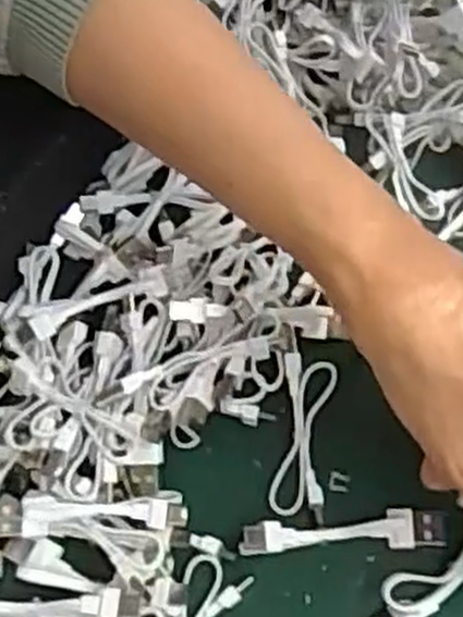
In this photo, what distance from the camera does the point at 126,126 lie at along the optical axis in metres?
0.337

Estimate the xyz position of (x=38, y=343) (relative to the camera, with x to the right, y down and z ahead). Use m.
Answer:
(-0.081, 0.013, 0.376)

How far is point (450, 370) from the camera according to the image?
0.889 ft

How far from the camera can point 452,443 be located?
281 millimetres

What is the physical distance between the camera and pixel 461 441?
0.915ft

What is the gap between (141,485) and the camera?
1.223 feet

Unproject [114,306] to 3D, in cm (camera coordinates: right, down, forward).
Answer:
(-5.1, -0.2, 38.7)

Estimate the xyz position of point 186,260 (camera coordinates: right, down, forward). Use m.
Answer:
(-0.020, -0.022, 0.386)

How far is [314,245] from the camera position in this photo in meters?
0.282

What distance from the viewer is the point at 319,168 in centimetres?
28.2

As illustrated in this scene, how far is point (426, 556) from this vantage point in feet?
1.160

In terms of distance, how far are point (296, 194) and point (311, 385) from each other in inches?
4.89

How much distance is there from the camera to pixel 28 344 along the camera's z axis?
1.232ft
